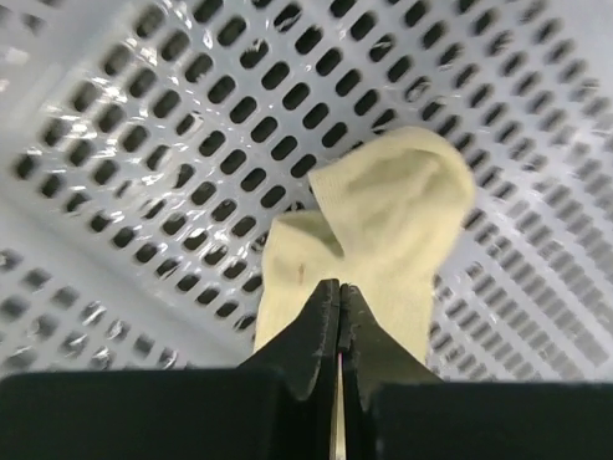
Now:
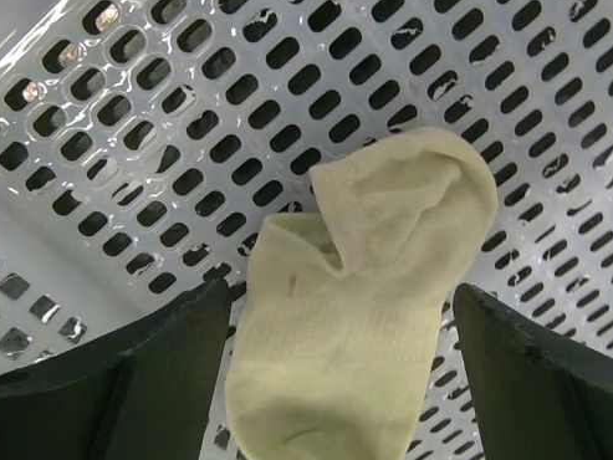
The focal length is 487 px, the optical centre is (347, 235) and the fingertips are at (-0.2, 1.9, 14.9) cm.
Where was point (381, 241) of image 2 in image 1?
[375, 230]
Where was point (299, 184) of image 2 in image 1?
[299, 186]
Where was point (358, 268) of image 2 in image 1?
[357, 255]
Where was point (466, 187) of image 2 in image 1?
[445, 175]
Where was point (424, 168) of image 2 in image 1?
[407, 163]
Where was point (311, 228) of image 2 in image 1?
[314, 223]
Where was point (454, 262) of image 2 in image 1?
[440, 242]
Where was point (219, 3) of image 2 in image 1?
[217, 38]
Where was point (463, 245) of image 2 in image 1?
[446, 226]
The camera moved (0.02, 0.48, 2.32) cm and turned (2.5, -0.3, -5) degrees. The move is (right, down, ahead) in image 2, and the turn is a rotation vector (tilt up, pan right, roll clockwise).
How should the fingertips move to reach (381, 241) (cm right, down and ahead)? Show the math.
Match in image 1: (375, 230)
Lens distortion: small
Corrected for the turn = (375, 230) rotated by (-2.5, 0.3, 5) degrees = (377, 254)
Shift in y = 254 - 241 = 13 px
Pixels from centre = 254 - 235 = 19 px
Depth = (focal length * move down - pixels from centre * move ahead) / shift = (487 * 0.48 - 19 * 2.32) / 13 = (233.76 - 44.08) / 13 = 189.68 / 13 = 14.6 cm
Right of the camera = (x - centre x) * depth / focal length = (381 - 347) * 14.6 / 487 = 1.0 cm
Down from the camera = (y - centre y) * depth / focal length = (241 - 235) * 14.6 / 487 = 0.2 cm
From the fingertips = (right, down, depth) - fingertips = (1.0, 0.2, 14.6) - (-0.2, 1.9, 14.9) = (1.2, -1.7, -0.3) cm
If I closed now, would that point be between the fingertips? maybe
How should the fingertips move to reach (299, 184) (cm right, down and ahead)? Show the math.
Match in image 1: (299, 186)
Lens distortion: small
Corrected for the turn = (299, 186) rotated by (-2.5, 0.3, 5) degrees = (305, 204)
Shift in y = 204 - 184 = 20 px
Pixels from centre = 204 - 235 = -31 px
Depth = (focal length * move down - pixels from centre * move ahead) / shift = (487 * 0.48 - (-31) * 2.32) / 20 = (233.76 - (-71.92)) / 20 = 305.68 / 20 = 15.3 cm
Right of the camera = (x - centre x) * depth / focal length = (299 - 347) * 15.3 / 487 = -1.5 cm
Down from the camera = (y - centre y) * depth / focal length = (184 - 235) * 15.3 / 487 = -1.6 cm
From the fingertips = (right, down, depth) - fingertips = (-1.5, -1.6, 15.3) - (-0.2, 1.9, 14.9) = (-1.3, -3.5, 0.4) cm
If I closed now, would that point be between the fingertips? no
